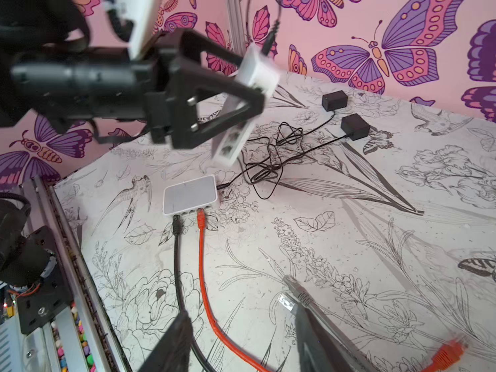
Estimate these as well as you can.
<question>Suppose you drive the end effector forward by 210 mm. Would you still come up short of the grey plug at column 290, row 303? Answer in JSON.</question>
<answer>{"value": false}</answer>
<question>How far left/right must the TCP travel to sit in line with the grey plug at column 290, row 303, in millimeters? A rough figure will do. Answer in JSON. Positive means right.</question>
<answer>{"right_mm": 64}</answer>
